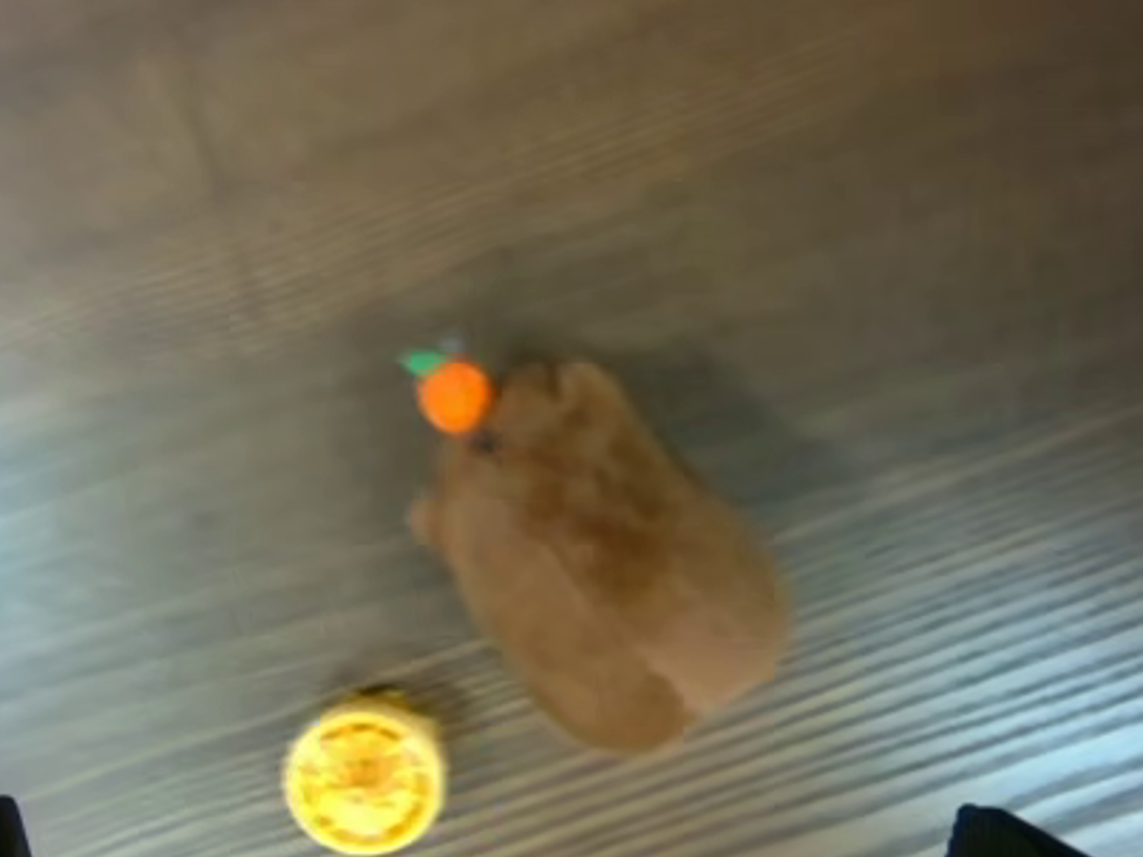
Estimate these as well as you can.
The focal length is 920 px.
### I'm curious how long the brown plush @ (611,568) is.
0.099 m

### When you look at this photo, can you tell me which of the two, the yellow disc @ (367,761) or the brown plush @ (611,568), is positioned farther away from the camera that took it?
the yellow disc

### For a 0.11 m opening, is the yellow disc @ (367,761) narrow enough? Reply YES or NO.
YES

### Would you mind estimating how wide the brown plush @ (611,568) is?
0.070 m

